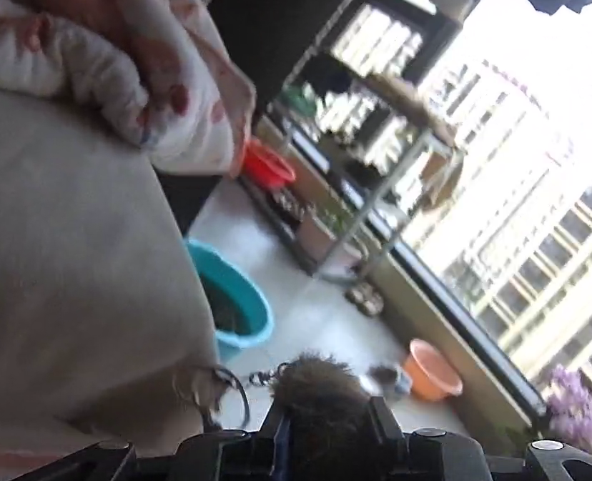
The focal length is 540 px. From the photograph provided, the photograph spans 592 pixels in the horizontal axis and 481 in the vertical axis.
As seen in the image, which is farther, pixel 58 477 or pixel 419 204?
pixel 419 204

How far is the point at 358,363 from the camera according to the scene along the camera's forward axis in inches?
71.91

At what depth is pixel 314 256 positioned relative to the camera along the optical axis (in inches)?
87.70

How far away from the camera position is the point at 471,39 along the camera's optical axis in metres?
2.441

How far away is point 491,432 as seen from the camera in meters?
1.794

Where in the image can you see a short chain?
(219,387)

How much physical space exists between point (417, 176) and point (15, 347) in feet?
6.949

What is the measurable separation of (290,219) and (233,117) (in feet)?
6.272

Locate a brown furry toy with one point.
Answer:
[322, 402]

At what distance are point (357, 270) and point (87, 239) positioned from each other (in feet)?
7.030

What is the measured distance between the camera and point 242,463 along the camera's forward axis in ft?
0.314

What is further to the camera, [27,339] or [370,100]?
[370,100]

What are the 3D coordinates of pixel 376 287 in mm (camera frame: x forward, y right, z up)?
(2380, 360, -210)

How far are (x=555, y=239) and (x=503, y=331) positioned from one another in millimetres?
481

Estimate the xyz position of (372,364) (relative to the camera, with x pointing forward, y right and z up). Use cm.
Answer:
(187.7, 27.5, -44.6)

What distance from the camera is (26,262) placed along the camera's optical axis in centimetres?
23.4

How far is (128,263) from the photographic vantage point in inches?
11.09

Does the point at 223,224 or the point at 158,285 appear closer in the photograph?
the point at 158,285

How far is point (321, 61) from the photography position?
2.414 m
